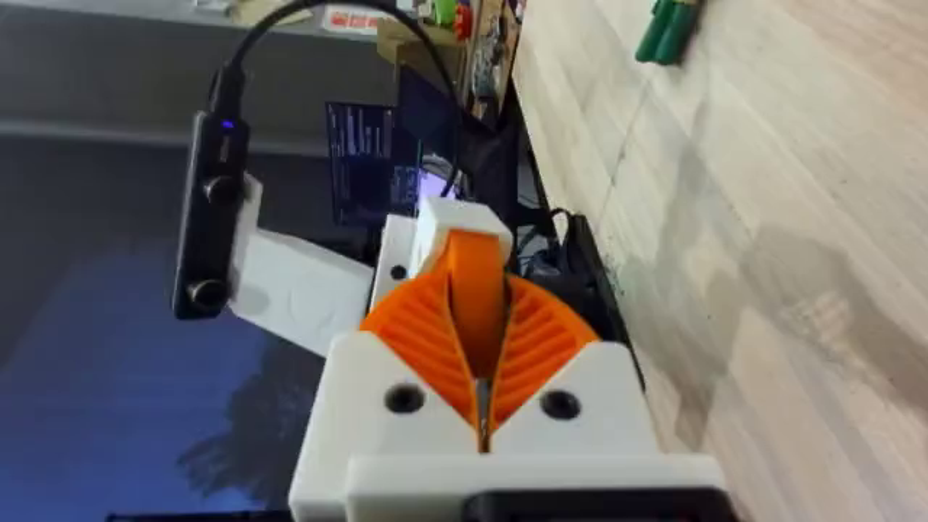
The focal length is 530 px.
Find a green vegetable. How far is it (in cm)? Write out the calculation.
Position in the image: (672, 32)
Endpoints: (649, 23), (689, 38)
Span in the image = sqrt((689 - 649)^2 + (38 - 23)^2) = 43 px
Real span ≈ 2.8 cm
Depth = focal length * real span / span in the image = 530 * 2.8 / 43 = 34.5 cm
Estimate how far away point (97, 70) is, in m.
2.338
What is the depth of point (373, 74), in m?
2.664
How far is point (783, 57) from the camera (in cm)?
26.4
